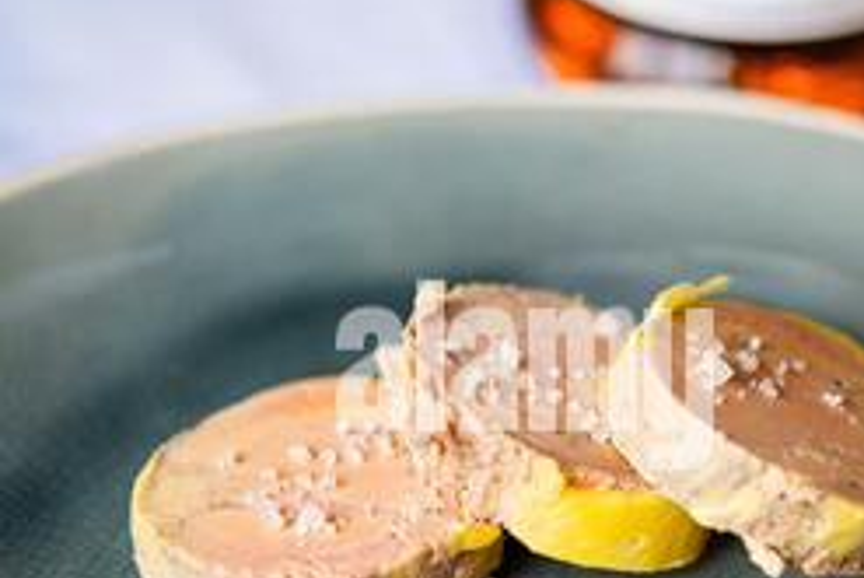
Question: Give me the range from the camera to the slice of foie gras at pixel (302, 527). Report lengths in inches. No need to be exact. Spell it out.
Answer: twenty-one inches

